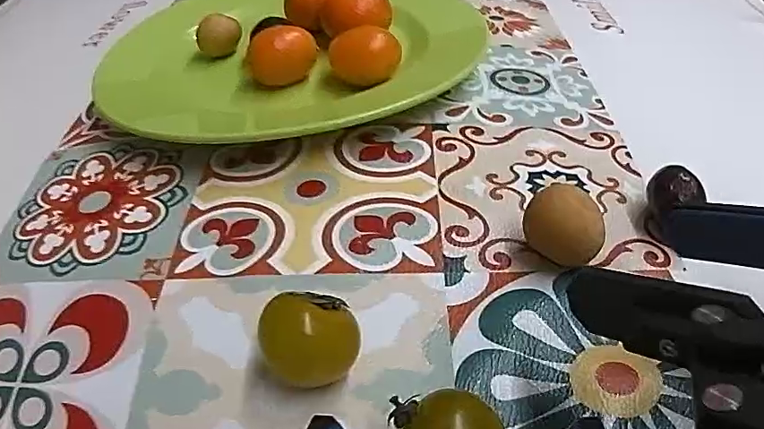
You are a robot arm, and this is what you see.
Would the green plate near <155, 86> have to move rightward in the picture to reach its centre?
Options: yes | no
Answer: yes
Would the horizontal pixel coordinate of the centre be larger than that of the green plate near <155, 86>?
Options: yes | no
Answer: yes
